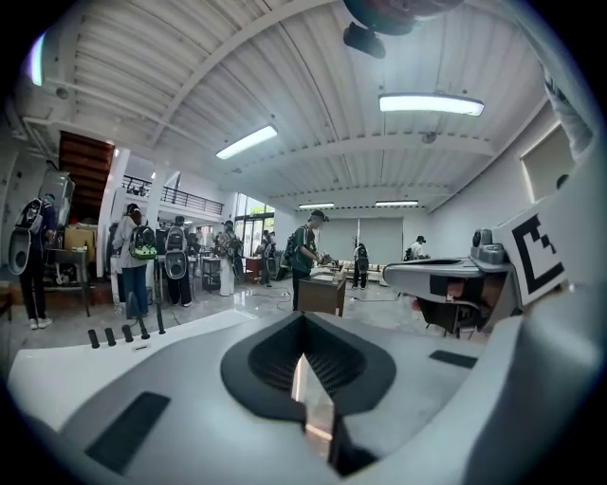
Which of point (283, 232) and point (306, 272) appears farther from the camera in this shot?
point (283, 232)

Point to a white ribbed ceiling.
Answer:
(285, 86)

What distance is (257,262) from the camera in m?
4.38

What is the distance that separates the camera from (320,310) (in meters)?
1.57

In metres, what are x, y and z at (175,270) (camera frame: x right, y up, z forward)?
(-2.055, -0.472, 1.879)

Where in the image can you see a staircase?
(83, 164)

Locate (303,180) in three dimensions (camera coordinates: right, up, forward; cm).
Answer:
(6.5, 166.0, 368.3)

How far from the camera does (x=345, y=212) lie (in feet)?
16.15

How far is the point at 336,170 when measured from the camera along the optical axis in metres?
3.05

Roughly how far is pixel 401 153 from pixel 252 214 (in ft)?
15.60

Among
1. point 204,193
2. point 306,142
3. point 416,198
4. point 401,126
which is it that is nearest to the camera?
point 401,126

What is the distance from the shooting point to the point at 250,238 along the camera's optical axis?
5081 mm

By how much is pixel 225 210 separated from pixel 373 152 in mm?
5067

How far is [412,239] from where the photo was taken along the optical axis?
161.32 inches

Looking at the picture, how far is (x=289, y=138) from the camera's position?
213.2 cm

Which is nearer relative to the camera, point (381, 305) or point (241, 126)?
point (241, 126)

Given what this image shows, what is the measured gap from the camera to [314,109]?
4.945 ft

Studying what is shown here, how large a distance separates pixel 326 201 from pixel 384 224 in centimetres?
217.2

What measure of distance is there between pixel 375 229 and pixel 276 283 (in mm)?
3816
